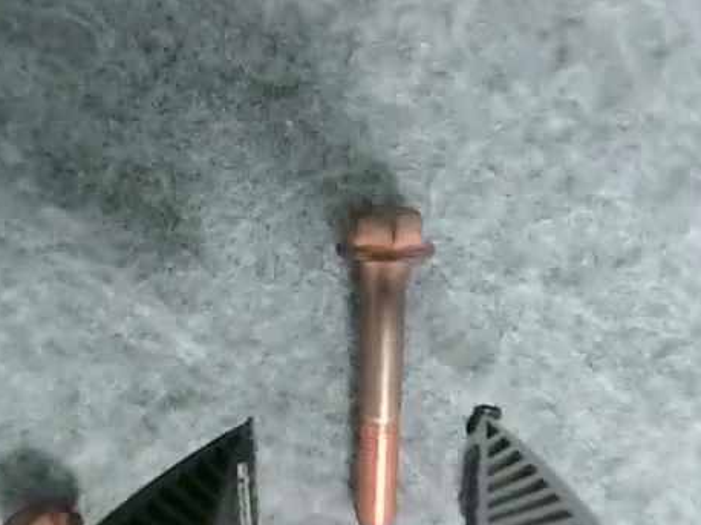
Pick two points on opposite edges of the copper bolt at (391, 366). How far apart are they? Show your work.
True size ≈ 6.2 cm
Endpoints: (384, 211), (397, 483)
Apparent size = √((397 - 384)² + (483 - 211)²) = 272 px
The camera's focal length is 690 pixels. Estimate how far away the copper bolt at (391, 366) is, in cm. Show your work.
Distance from the camera = focal length × true size / apparent size = 690 × 6.2 / 272 = 15.7 cm
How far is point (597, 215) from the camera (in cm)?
15.4
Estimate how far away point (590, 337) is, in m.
0.160
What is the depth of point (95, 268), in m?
0.149
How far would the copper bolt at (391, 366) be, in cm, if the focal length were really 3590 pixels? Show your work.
Distance from the camera = focal length × true size / apparent size = 3590 × 6.2 / 272 = 81.8 cm
